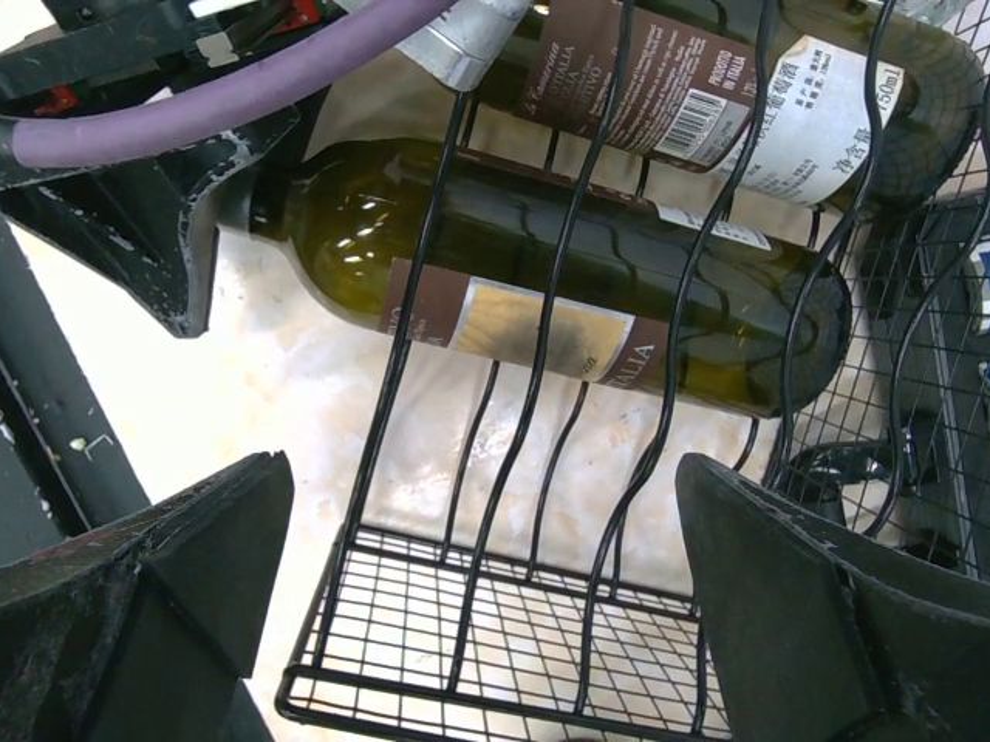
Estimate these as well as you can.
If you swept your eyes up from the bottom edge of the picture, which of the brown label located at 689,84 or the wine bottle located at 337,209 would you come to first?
the wine bottle
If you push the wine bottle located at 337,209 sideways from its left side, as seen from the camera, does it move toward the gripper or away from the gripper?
toward the gripper
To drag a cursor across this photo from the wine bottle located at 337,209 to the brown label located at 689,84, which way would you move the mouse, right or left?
right
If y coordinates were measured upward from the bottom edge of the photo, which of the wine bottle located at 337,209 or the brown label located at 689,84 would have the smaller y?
the wine bottle
